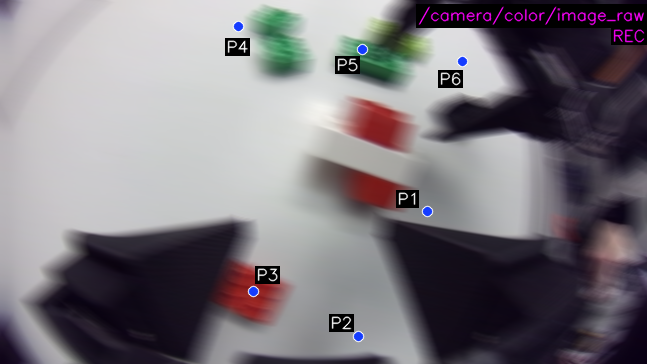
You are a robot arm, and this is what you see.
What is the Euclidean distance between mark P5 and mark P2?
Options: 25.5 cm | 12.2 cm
25.5 cm
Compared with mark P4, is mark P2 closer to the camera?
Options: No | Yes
Yes
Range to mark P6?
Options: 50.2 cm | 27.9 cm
27.9 cm
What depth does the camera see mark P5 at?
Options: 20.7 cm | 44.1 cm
20.7 cm
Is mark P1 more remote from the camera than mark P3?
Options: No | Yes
Yes
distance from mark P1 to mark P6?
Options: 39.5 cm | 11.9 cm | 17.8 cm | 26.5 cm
26.5 cm
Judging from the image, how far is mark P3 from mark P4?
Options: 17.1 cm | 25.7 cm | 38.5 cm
25.7 cm
